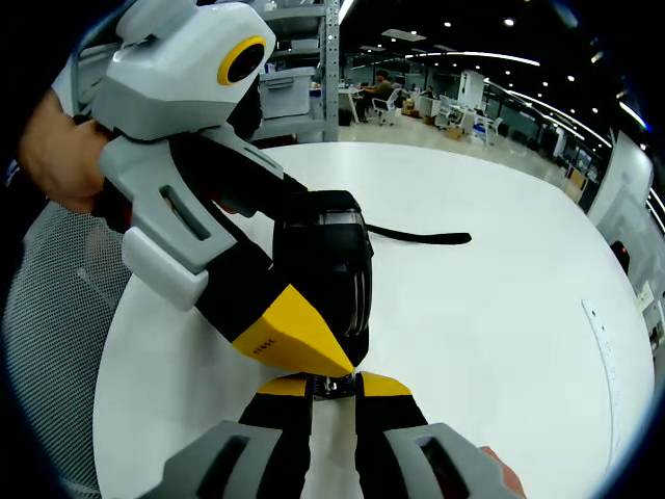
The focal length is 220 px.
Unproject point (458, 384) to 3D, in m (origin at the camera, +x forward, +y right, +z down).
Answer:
(0.121, 0.087, 0.084)

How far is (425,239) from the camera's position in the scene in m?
0.214

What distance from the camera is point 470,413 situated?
0.345 feet

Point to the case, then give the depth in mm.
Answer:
(330, 261), 85 mm

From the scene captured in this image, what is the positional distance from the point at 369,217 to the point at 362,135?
125.13 inches

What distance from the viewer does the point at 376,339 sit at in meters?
0.148

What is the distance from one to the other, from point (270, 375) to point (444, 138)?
419.1 cm

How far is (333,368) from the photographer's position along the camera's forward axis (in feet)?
0.280

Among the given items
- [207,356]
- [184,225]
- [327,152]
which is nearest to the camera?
[184,225]

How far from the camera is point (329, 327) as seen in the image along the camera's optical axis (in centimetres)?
9.6

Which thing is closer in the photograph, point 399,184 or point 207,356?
point 207,356

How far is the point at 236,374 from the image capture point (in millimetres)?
127

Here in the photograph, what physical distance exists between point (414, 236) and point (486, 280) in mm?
90

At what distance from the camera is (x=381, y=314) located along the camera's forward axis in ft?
0.529

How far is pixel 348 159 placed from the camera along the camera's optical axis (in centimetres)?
36.1

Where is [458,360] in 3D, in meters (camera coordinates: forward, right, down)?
(0.133, 0.091, 0.070)

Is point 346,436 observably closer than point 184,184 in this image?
No

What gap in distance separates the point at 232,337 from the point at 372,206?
226 millimetres
